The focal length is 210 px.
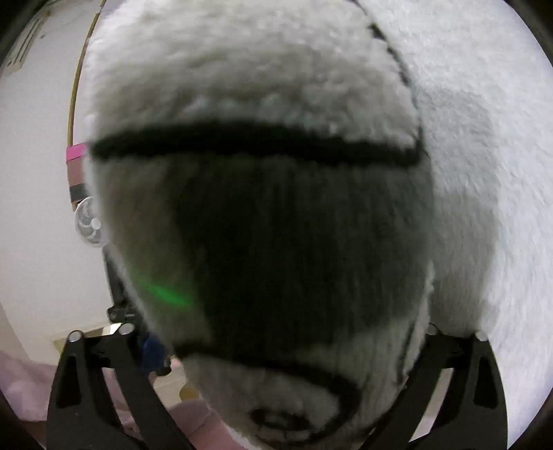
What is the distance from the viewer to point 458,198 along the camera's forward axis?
0.074m
